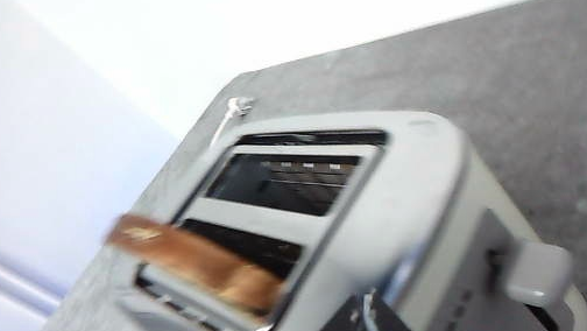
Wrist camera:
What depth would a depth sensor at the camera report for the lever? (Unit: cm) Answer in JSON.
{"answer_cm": 21.1}
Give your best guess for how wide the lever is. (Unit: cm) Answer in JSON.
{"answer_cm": 2.7}
